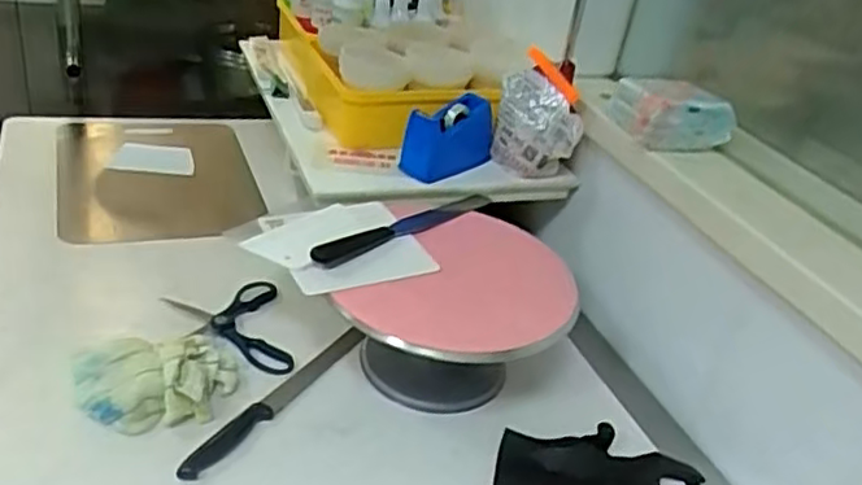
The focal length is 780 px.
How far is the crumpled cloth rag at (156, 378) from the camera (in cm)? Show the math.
Opposite edges: (72, 388), (239, 379)
Real size ≈ 18.1 cm
Size in the image = √((239 − 72)² + (388 − 379)²) = 167 px
Depth = focal length × real size ÷ size in the image = 780 × 18.1 ÷ 167 = 84.5 cm
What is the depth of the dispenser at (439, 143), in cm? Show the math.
Opposite edges: (402, 138), (493, 137)
Real size ≈ 12.6 cm
Size in the image = √((493 − 402)² + (138 − 137)²) = 91 px
Depth = focal length × real size ÷ size in the image = 780 × 12.6 ÷ 91 = 108.0 cm
